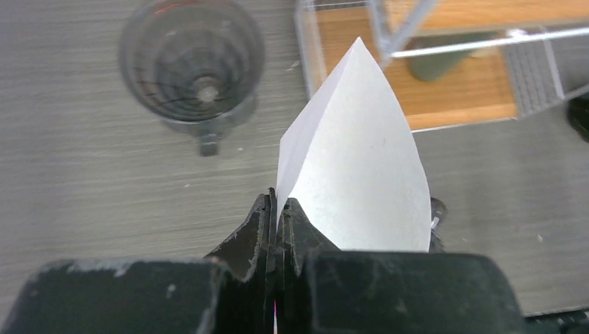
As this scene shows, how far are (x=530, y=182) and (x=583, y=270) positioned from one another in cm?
13.8

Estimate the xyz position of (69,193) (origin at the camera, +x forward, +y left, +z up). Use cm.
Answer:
(40.4, 28.7, -3.3)

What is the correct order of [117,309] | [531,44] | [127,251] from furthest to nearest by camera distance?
[531,44] > [127,251] > [117,309]

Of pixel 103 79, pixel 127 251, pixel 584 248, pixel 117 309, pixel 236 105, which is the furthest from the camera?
pixel 584 248

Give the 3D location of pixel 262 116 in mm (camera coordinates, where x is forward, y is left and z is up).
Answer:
(447, 44, 69)

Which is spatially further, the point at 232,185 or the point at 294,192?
the point at 232,185

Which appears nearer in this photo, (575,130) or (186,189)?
(186,189)

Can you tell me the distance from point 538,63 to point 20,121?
0.748 metres

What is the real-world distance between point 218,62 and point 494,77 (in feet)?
1.357

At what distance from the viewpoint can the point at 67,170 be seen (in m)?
0.407

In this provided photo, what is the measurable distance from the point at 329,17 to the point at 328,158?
384mm

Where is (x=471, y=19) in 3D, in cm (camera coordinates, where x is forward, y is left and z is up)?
(21.6, -11.7, 9.8)

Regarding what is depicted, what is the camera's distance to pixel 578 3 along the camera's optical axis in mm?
226

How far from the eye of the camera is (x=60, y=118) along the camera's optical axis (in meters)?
0.416

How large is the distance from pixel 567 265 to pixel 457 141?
228 mm

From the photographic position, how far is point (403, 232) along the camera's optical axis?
0.159 metres

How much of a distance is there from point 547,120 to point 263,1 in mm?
460

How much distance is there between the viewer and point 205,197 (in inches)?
16.63

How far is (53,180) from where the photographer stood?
0.403 m

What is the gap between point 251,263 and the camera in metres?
0.072

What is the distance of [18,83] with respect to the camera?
1.366 ft

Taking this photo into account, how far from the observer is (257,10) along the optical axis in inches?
18.53
